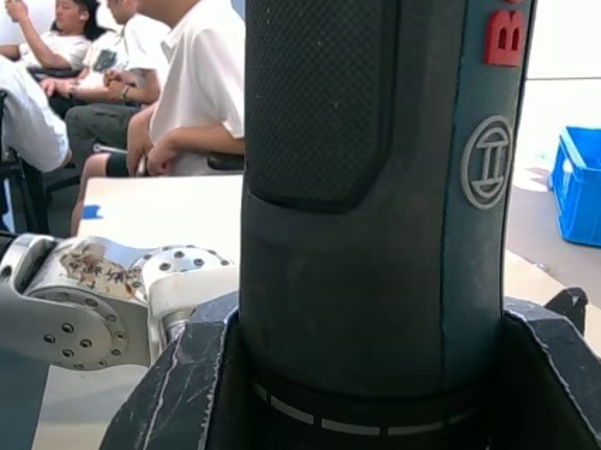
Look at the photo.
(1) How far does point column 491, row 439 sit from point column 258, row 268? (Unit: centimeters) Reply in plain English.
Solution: Measured point to point, point column 258, row 268 and point column 491, row 439 are 4 centimeters apart.
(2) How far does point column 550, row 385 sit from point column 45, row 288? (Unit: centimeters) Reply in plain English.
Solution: Measured point to point, point column 45, row 288 and point column 550, row 385 are 24 centimeters apart.
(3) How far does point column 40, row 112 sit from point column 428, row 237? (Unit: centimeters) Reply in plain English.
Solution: Measured point to point, point column 428, row 237 and point column 40, row 112 are 146 centimeters apart.
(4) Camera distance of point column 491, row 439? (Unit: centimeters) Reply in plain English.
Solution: The depth of point column 491, row 439 is 8 centimeters.
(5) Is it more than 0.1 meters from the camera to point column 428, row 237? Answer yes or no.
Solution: no
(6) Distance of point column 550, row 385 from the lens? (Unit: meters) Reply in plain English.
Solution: The camera is separated from point column 550, row 385 by 0.06 meters.
